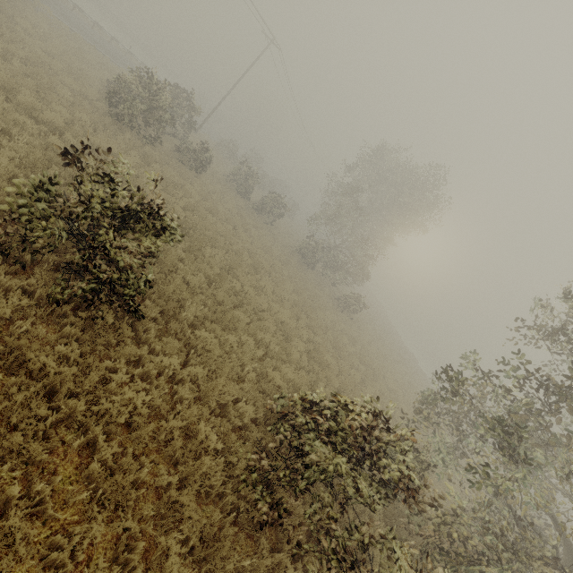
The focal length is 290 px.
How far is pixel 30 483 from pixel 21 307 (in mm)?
2946

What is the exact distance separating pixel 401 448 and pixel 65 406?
235 inches

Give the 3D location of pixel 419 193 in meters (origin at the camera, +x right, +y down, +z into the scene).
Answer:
(11.51, -8.02, 24.80)

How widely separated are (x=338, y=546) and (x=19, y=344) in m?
5.60

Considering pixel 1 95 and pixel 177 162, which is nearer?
pixel 1 95

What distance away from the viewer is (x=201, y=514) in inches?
187

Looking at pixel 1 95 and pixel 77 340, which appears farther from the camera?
pixel 1 95

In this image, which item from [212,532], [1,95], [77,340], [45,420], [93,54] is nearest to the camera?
[45,420]

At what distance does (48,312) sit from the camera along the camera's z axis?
5.11m

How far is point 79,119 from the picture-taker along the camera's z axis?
36.8 ft

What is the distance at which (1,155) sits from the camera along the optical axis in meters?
6.60

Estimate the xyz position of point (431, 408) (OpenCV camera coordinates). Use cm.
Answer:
(571, 480, 1124)

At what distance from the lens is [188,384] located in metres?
6.27

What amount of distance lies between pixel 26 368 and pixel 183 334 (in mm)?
3443

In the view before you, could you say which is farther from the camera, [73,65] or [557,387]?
[73,65]

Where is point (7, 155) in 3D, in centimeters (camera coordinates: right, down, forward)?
(-686, -323, 705)

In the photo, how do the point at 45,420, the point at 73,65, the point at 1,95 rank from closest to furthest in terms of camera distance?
1. the point at 45,420
2. the point at 1,95
3. the point at 73,65

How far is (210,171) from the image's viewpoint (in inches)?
966

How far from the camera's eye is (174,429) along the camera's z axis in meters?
5.29

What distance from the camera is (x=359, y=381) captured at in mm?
15398

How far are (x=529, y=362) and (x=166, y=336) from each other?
8.49 meters

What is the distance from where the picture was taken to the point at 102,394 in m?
4.68
